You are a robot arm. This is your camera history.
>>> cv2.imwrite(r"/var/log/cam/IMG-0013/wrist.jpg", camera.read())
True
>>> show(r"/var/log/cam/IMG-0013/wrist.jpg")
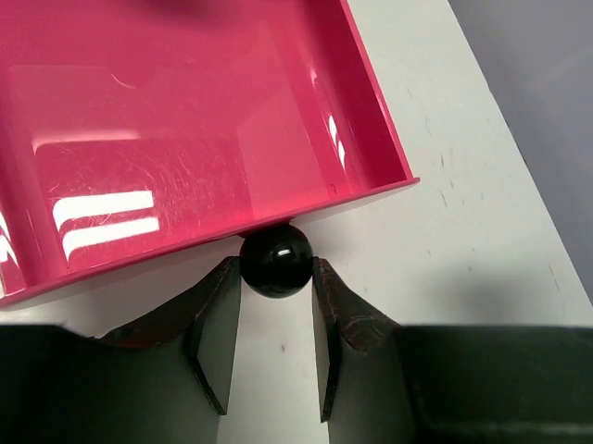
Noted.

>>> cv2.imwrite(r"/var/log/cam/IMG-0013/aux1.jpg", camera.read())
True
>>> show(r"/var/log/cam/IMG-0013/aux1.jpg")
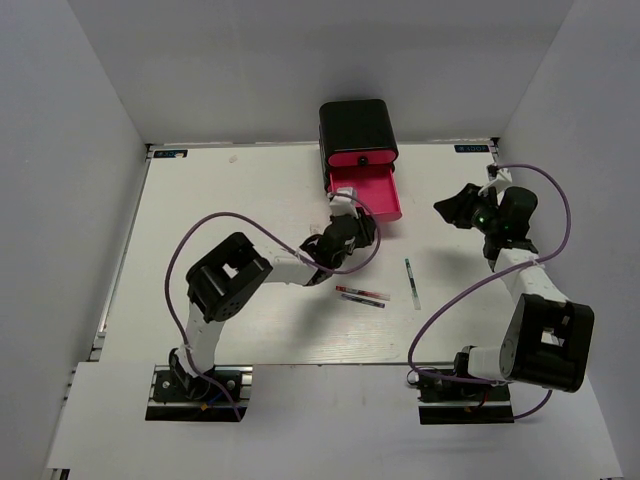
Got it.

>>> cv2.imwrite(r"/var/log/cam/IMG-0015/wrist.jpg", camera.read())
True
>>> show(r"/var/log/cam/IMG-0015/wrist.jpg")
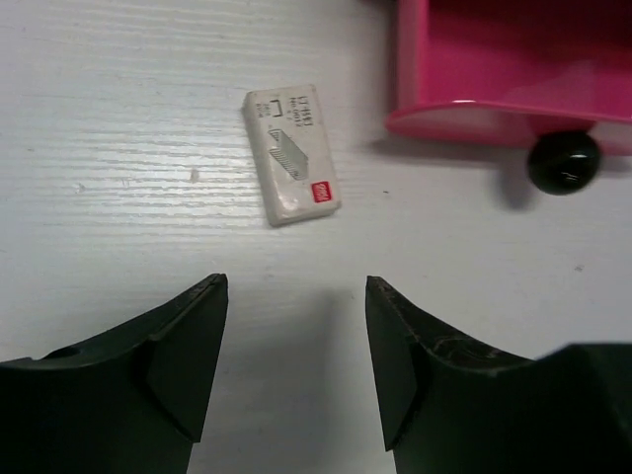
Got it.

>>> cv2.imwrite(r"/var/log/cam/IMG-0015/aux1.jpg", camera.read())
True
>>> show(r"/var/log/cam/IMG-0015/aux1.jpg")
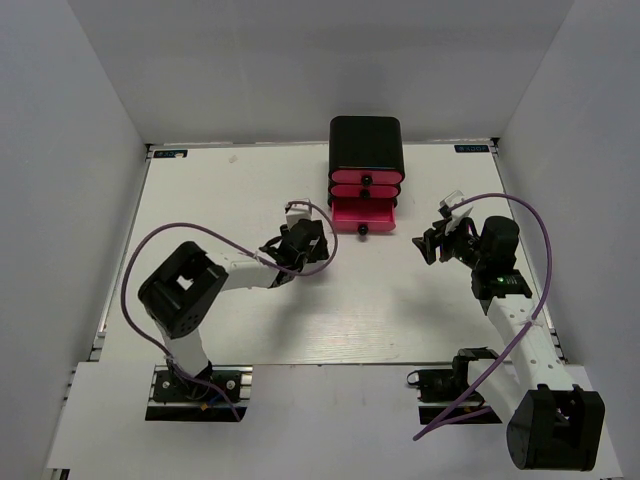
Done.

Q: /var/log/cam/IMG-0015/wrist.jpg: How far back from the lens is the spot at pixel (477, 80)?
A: Approx. 19.9 cm.
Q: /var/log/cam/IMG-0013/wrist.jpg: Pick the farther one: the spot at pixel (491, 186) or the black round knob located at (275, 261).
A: The spot at pixel (491, 186).
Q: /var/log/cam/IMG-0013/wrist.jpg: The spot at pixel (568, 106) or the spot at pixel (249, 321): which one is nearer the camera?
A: The spot at pixel (249, 321).
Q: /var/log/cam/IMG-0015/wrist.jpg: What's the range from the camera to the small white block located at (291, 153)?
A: Approx. 16.4 cm.
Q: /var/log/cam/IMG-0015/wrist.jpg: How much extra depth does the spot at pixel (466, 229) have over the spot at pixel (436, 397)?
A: Approx. 14.1 cm.
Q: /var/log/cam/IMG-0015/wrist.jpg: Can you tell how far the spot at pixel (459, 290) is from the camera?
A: Approx. 20.3 cm.
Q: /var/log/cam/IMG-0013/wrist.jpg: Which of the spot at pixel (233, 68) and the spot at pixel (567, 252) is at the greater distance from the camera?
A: The spot at pixel (567, 252).
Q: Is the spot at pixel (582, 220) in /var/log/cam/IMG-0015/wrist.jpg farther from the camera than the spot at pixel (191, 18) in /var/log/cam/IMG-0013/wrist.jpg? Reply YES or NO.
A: YES.
